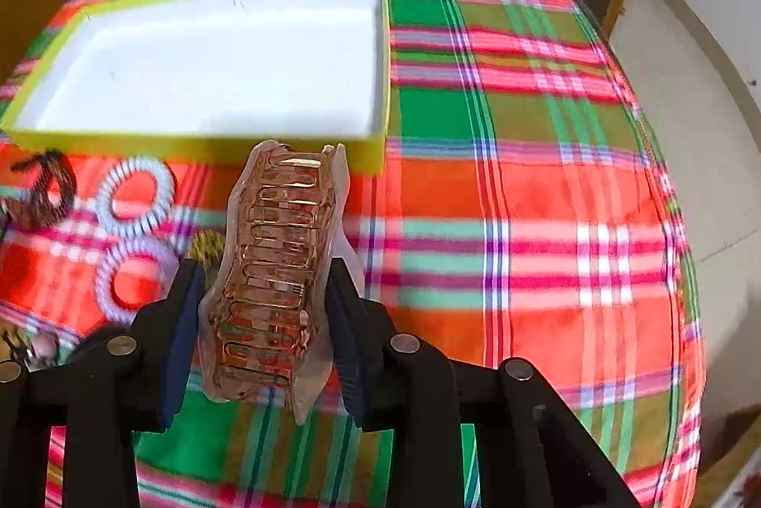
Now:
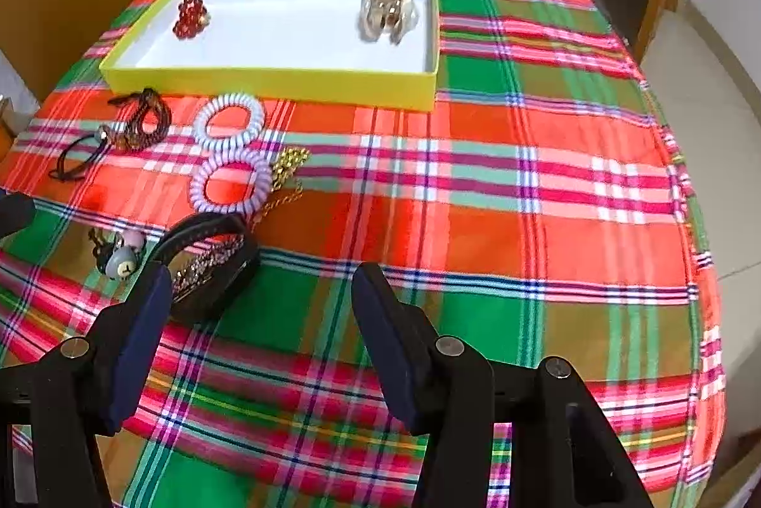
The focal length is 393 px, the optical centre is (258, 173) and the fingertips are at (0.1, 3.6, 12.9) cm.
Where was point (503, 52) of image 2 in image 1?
[471, 79]
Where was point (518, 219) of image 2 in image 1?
[482, 318]
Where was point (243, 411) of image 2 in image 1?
out of view
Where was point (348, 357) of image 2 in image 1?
[276, 486]
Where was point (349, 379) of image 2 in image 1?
out of view
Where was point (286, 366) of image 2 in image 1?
[211, 494]
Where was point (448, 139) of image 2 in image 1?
[399, 216]
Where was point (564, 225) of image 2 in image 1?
[537, 319]
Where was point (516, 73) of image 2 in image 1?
[486, 110]
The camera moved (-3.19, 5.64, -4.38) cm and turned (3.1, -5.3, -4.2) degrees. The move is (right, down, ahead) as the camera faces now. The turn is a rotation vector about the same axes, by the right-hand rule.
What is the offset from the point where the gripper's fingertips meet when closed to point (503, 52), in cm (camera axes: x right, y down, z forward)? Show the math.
In image 1: (471, 79)
Lens distortion: too large to triangulate
Depth by eye ≈ 25.0 cm
Right of the camera ≈ 19.0 cm
Down from the camera ≈ -9.4 cm
From the fingertips = (right, down, depth) − fingertips = (19.0, -9.4, 25.0) − (0.1, 3.6, 12.9) = (18.9, -13.0, 12.1) cm
Between the fingers? no
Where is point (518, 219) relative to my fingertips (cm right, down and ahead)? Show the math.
In image 1: (482, 318)
Lens distortion: too large to triangulate
Depth by eye ≈ 17.6 cm
Right of the camera ≈ 13.9 cm
Down from the camera ≈ 2.4 cm
From the fingertips = (right, down, depth) − fingertips = (13.9, 2.4, 17.6) − (0.1, 3.6, 12.9) = (13.8, -1.2, 4.7) cm
Between the fingers? no
